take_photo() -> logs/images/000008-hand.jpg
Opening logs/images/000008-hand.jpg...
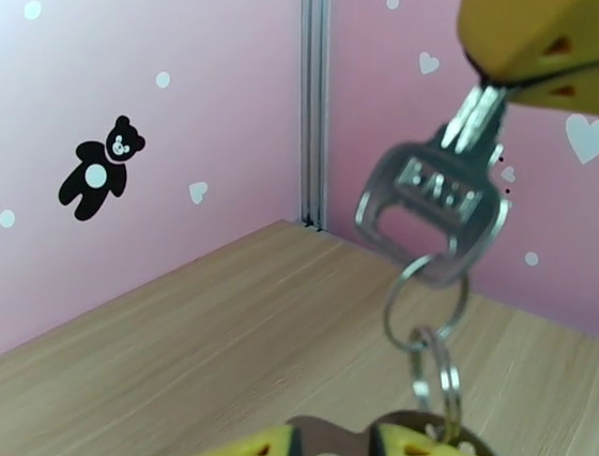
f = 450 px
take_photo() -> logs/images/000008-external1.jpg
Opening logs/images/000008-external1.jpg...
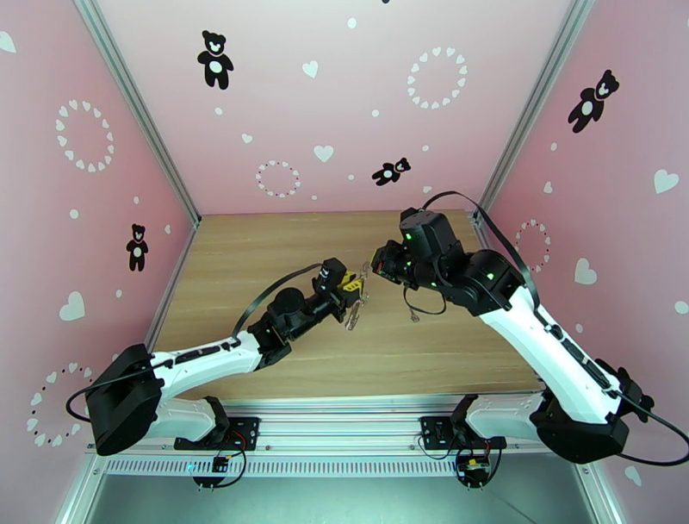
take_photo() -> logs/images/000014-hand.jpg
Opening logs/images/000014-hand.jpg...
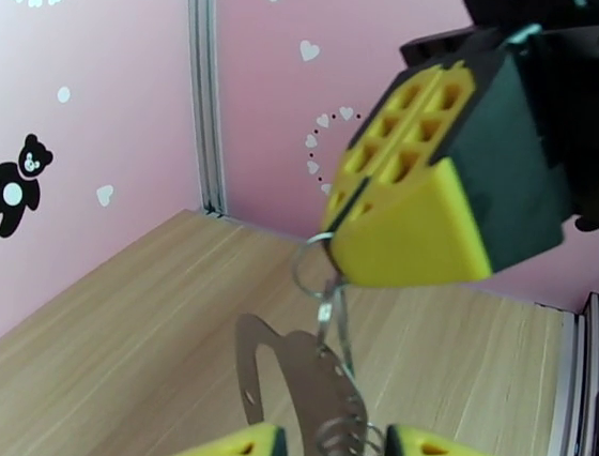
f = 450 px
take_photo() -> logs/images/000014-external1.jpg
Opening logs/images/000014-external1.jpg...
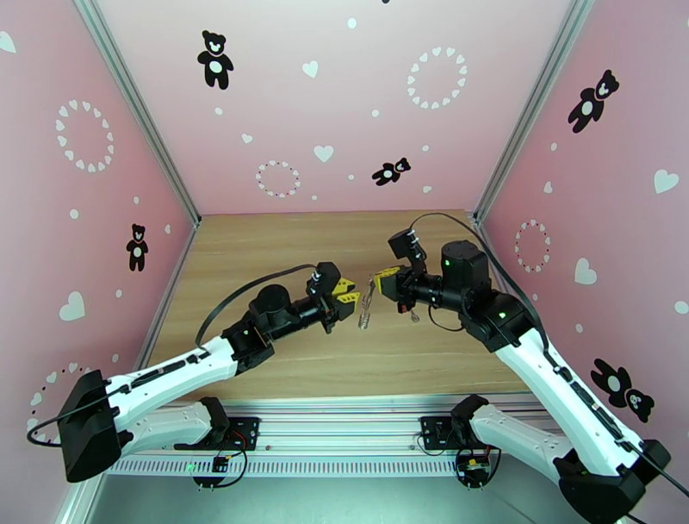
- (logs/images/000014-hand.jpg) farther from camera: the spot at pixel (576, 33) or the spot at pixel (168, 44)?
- The spot at pixel (168, 44)
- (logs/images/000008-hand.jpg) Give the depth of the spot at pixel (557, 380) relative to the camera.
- About 42.7 cm
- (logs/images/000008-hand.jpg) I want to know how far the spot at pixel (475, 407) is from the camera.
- About 41.2 cm
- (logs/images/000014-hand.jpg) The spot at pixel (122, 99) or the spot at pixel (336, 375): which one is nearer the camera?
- The spot at pixel (336, 375)
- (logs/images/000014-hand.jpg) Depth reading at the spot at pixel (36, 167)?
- About 56.4 cm
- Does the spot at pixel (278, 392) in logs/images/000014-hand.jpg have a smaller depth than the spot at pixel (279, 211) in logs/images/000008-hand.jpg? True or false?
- True
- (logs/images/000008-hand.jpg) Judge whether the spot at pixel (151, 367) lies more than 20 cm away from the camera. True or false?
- True
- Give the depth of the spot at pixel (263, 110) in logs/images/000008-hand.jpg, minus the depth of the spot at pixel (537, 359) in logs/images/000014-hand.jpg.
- 26.3 cm
